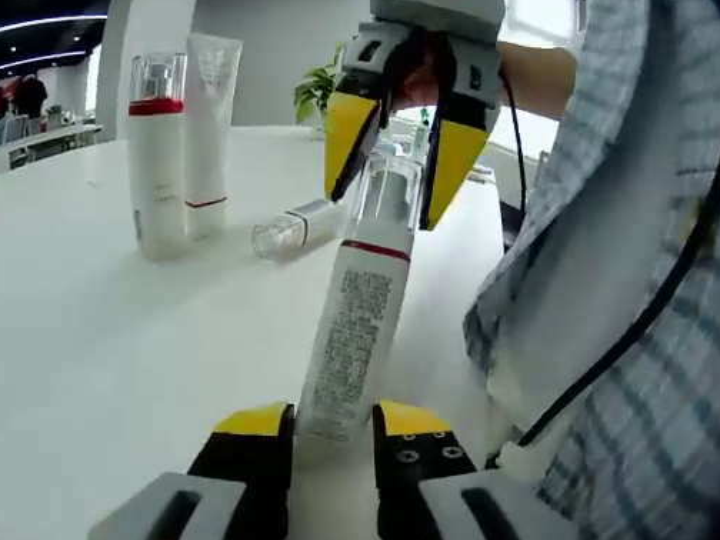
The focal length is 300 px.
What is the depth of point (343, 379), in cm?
9.8
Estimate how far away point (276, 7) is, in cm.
202.1
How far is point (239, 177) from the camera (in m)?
0.458
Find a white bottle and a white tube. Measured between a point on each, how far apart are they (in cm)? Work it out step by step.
White bottle: at (356, 333), depth ≈ 9.8 cm
White tube: at (213, 55), depth ≈ 19.3 cm
Offset in the image plane ≈ 22.3 cm
Depth offset = 19.3 - 9.8 = 9.5 cm
Total distance = sqrt(offset in the image plane^2 + depth offset^2) = sqrt(22.3^2 + 9.5^2) = 24.2 cm
